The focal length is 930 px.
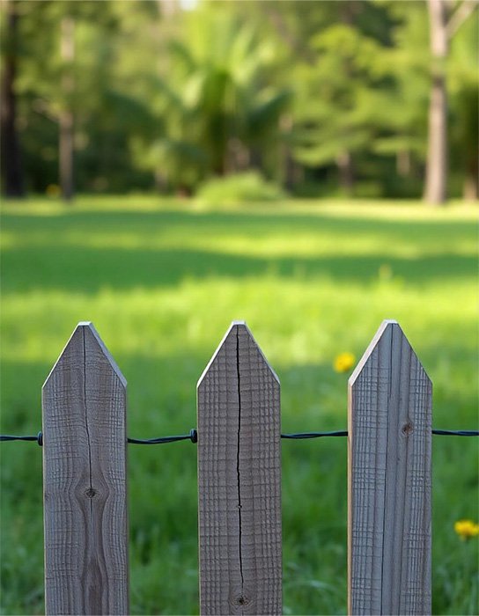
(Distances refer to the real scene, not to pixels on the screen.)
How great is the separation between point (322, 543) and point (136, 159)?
32008mm

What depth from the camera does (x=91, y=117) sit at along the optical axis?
1320 inches

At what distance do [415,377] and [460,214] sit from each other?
1857 cm

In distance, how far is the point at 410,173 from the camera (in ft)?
129

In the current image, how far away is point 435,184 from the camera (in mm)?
25344

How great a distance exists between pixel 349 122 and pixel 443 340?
1144 inches

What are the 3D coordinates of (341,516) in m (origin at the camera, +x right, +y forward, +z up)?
(0.34, 3.14, -0.70)

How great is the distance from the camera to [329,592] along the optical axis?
2574 mm

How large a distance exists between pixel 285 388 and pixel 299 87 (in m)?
30.6

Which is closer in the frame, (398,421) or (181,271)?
(398,421)

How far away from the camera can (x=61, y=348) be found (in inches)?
214

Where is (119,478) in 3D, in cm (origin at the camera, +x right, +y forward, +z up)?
(-22, 168, -31)

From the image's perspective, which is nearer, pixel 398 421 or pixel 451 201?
pixel 398 421

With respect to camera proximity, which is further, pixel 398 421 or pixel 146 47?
pixel 146 47

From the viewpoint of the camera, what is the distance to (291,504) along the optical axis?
3.17 metres

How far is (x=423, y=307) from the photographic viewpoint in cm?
688

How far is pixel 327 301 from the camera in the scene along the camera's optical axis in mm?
7160

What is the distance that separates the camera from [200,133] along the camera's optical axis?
30859 millimetres

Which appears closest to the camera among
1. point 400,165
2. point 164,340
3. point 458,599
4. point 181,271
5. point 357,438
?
point 357,438

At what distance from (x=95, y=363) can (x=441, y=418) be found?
266 cm

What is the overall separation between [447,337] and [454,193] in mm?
33432

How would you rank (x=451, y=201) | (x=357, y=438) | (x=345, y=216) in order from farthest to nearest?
(x=451, y=201) → (x=345, y=216) → (x=357, y=438)

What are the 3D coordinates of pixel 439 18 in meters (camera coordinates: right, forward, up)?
(5.05, 23.36, 7.31)
